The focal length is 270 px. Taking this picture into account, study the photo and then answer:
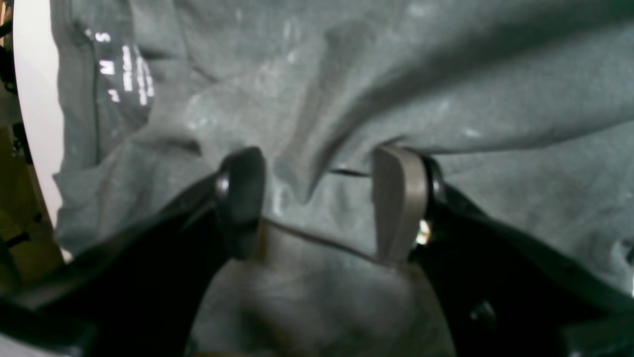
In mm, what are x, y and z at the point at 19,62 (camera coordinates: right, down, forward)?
(-180, -70, 155)

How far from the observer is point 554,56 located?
0.311 ft

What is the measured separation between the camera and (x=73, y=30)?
0.448 ft

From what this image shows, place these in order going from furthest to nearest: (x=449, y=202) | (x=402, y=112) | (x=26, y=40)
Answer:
1. (x=26, y=40)
2. (x=402, y=112)
3. (x=449, y=202)

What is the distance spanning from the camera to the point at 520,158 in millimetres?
102

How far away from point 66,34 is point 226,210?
149 mm

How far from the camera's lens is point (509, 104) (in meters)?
0.101

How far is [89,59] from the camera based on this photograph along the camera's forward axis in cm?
14.0

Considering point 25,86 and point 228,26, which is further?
point 25,86

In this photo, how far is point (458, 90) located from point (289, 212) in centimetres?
8.5

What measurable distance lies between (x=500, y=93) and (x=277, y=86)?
0.288 feet

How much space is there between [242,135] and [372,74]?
6.1 cm

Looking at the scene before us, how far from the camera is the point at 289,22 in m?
0.112

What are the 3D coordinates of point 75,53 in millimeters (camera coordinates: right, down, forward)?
(-133, -69, 142)

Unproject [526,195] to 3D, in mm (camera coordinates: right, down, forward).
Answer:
(79, 5, 103)

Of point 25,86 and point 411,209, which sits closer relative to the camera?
point 411,209

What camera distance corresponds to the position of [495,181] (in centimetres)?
10.5

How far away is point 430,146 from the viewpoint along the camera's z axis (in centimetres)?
10.5

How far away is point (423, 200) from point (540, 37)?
7.4 cm

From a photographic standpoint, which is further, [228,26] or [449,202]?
[228,26]

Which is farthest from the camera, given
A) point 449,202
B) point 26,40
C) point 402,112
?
point 26,40

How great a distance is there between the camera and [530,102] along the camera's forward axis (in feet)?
0.325

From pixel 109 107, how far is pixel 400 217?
0.159 metres
